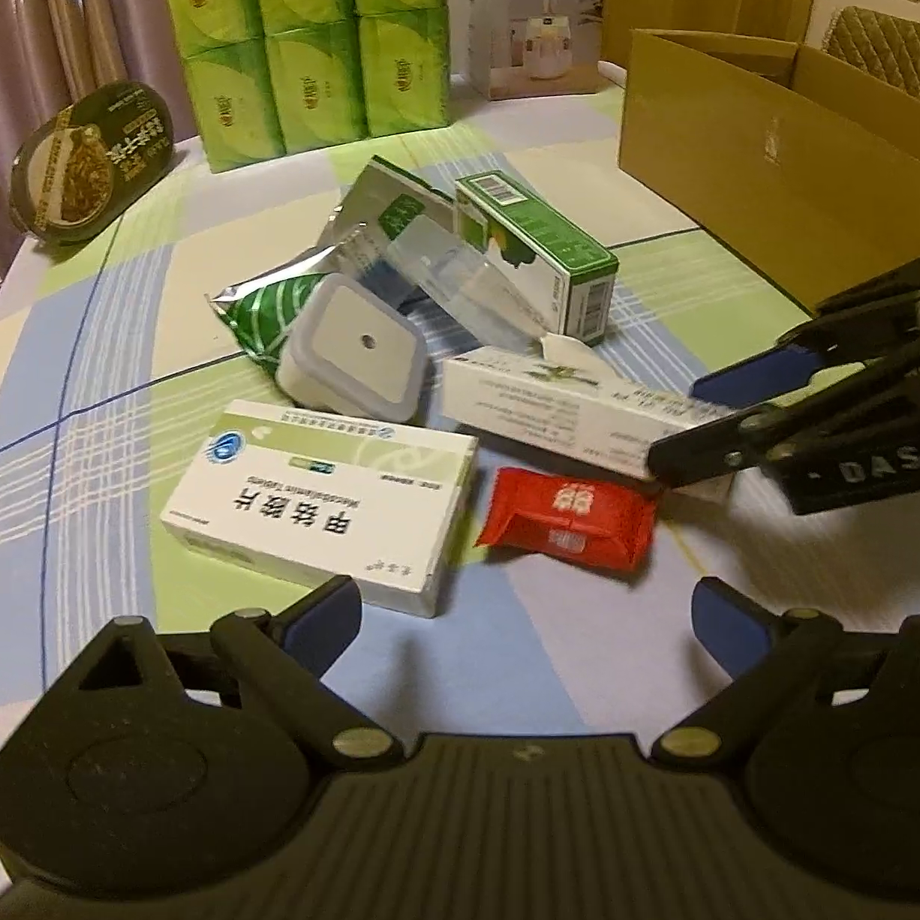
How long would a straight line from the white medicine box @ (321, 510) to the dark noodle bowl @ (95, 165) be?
461 millimeters
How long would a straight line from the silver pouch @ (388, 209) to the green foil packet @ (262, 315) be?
103 millimeters
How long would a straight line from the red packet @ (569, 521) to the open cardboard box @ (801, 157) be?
251 millimeters
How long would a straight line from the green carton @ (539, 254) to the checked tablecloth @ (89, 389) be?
283 millimeters
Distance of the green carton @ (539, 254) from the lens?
256 millimeters
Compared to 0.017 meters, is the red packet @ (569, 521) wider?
yep
